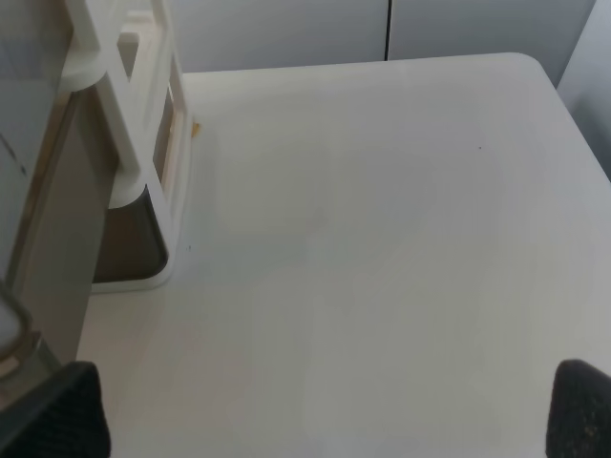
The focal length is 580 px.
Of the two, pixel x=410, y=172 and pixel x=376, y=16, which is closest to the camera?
pixel x=410, y=172
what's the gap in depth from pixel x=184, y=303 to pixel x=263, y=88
around 18 centimeters
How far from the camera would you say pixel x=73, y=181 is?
around 33 centimeters
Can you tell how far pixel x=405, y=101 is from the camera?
around 62 centimeters
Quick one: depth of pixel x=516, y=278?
around 47 centimeters
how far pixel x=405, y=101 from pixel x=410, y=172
around 11 centimeters
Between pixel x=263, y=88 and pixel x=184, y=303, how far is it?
around 28 centimeters
